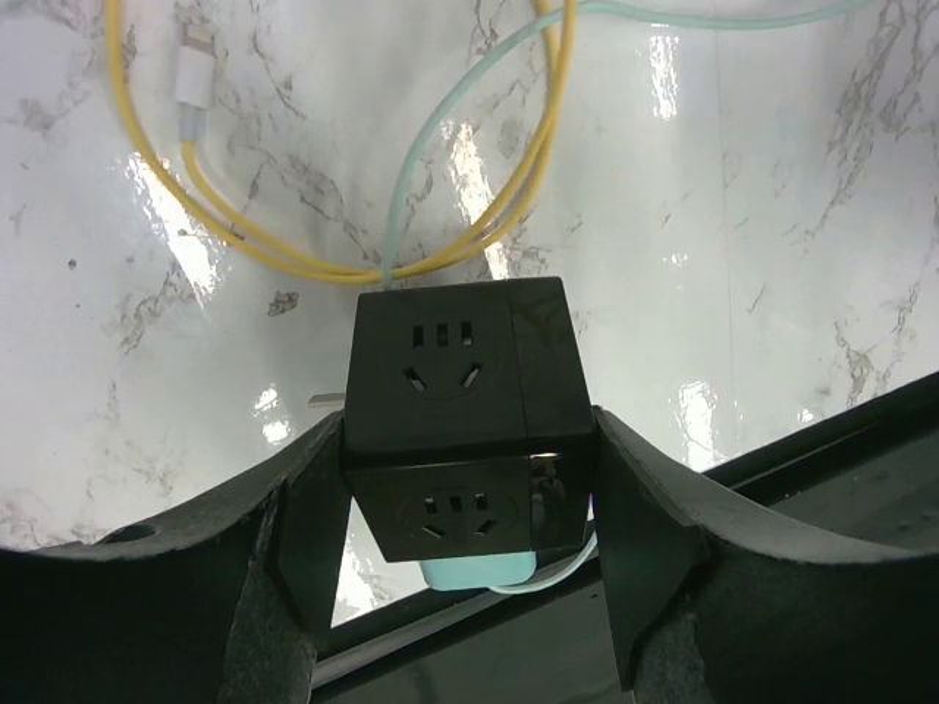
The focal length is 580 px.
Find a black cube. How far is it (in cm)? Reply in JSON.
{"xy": [470, 426], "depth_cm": 13.0}
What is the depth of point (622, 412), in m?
0.244
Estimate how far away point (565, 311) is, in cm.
15.5
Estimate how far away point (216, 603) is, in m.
0.069
